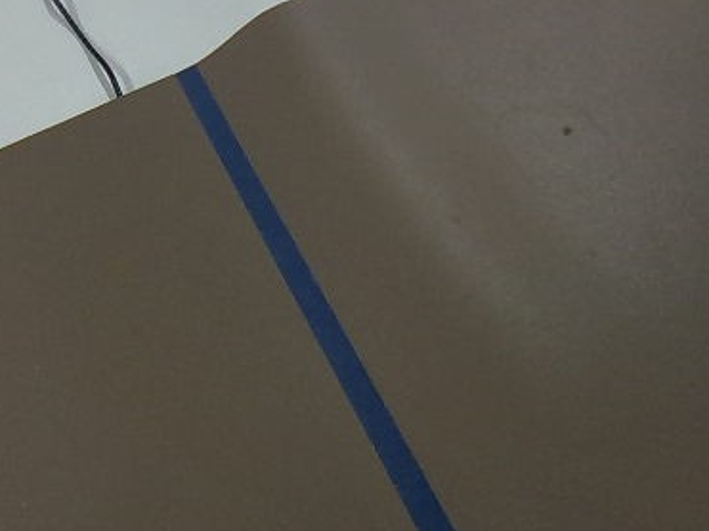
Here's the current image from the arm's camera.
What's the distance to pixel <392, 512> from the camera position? ~28.0 centimeters.
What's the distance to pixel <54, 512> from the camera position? ~29.4 centimeters.
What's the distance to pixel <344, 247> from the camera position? ~33.6 centimeters.
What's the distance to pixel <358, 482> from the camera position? ~28.7 centimeters.
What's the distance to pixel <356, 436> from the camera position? ~29.5 centimeters.
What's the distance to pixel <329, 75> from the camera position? ~38.2 centimeters.
